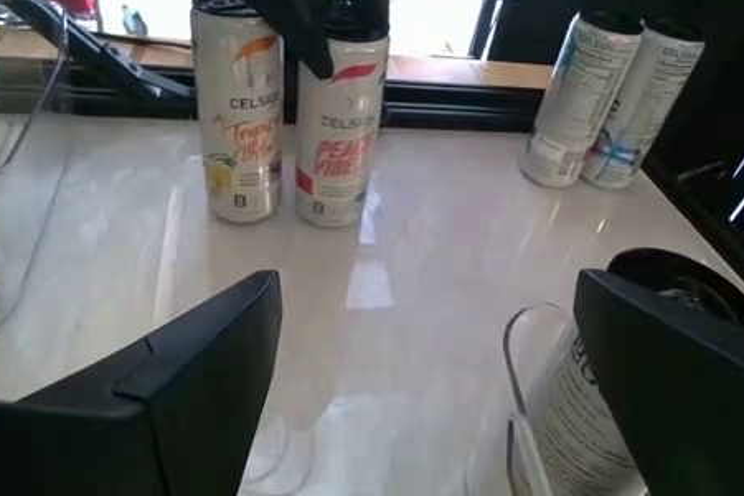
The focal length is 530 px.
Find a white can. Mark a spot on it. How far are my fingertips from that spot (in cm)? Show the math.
Where the fingertips would meet: pixel (435, 291), depth ≈ 10.9 cm
White can: pixel (673, 43), depth ≈ 42.9 cm
Forward = object depth - fingertip depth = 42.9 - 10.9 = 32.0 cm
Right of the fingertips ≈ 22.5 cm
Down from the fingertips ≈ -14.6 cm
Total distance = √(forward² + right² + down²) = √(32.0² + 22.5² + (-14.6)²) = 41.8 cm
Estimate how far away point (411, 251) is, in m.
0.414
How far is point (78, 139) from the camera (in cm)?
44.9
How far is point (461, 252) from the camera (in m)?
0.422
